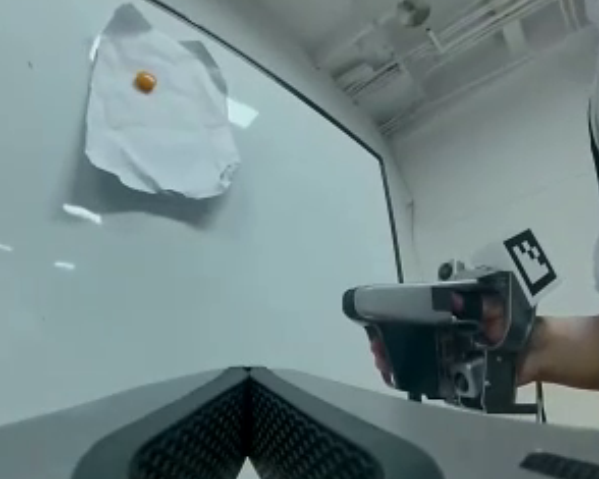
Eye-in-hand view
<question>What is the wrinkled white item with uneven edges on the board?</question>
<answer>It is a crumpled piece of paper.</answer>
<question>Which sits closer to the camera, point 324,296 or point 428,131, in this frame?</question>
<answer>point 324,296</answer>
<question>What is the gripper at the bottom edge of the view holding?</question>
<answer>Nothing</answer>
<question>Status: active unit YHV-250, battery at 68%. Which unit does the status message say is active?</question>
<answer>The active unit is YHV-250.</answer>
<question>Is point 487,119 farther from the camera than point 21,221, or is it the other way around?</question>
<answer>point 487,119</answer>
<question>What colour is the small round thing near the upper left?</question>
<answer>Orange-brown</answer>
<question>Camera-to-paper at 161,131 range?</question>
<answer>approximately 34.7 centimetres</answer>
<question>Between point 96,416 and point 469,243, which is further from where the shot was taken?</question>
<answer>point 469,243</answer>
